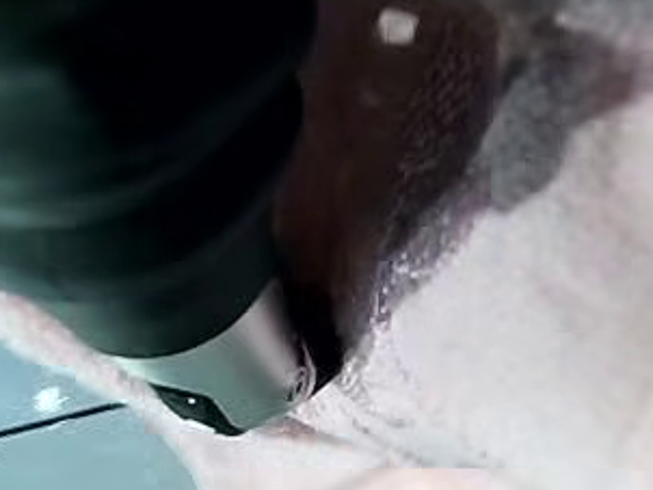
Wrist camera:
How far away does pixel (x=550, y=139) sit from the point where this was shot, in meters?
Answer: Estimated at 0.111 meters.
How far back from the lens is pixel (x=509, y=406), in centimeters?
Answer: 11.3 centimeters from the camera.
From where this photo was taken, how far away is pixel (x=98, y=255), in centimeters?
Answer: Estimated at 6.5 centimeters.
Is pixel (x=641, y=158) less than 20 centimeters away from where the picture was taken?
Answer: yes
